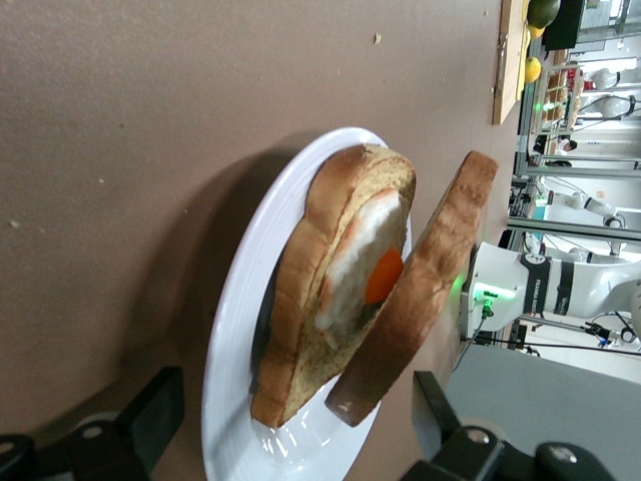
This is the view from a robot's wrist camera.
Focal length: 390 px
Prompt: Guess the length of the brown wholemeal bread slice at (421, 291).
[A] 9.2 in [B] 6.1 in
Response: [B] 6.1 in

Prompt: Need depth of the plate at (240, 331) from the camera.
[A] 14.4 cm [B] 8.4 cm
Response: [A] 14.4 cm

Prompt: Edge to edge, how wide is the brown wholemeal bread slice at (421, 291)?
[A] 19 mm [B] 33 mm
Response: [A] 19 mm

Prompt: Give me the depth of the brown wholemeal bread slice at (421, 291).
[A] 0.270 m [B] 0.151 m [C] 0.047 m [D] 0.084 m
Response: [B] 0.151 m

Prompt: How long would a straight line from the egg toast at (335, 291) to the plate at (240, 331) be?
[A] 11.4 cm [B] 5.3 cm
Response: [B] 5.3 cm

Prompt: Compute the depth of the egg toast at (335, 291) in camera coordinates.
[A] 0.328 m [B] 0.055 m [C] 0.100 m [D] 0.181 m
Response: [D] 0.181 m

